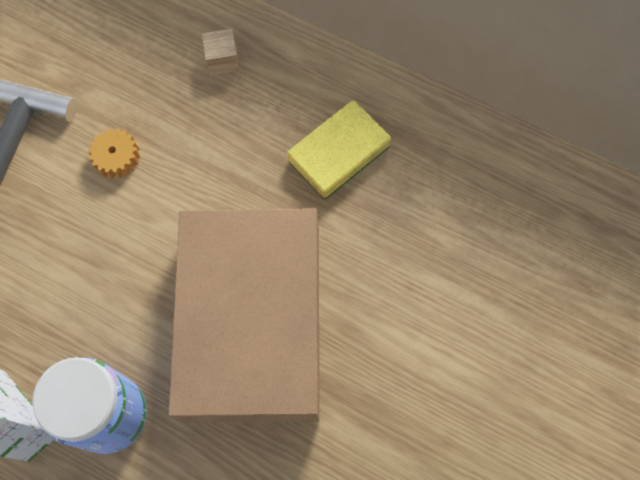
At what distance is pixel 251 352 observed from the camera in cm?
79.7

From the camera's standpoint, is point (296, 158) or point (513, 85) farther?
point (513, 85)

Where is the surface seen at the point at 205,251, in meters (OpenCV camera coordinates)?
(-0.114, 0.011, 0.832)

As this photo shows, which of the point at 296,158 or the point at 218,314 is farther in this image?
the point at 296,158

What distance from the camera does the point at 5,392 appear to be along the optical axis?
2.585 ft

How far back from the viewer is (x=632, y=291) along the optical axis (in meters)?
0.865

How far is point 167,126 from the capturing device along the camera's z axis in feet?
3.098

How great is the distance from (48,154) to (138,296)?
20.1cm

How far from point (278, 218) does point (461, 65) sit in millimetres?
423

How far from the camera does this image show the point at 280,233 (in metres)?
0.835

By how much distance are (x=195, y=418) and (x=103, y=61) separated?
1.437 feet

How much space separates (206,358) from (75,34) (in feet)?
1.452

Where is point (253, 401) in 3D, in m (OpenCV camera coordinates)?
(-0.062, 0.151, 0.783)

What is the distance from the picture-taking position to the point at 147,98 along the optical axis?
3.138 ft

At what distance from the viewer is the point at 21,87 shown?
93.9 centimetres

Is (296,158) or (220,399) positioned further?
(296,158)

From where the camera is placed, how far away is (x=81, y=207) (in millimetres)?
916
